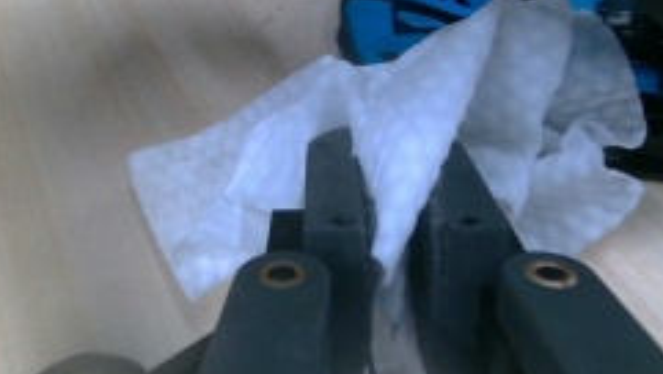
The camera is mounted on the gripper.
Pixel (496, 92) appears at a camera distance of 86 mm.
Going straight from pixel (601, 56) to the crumpled white wipe at (433, 127) covers 35 mm.
From the viewpoint of this photo, pixel (650, 114) is 96 mm away.
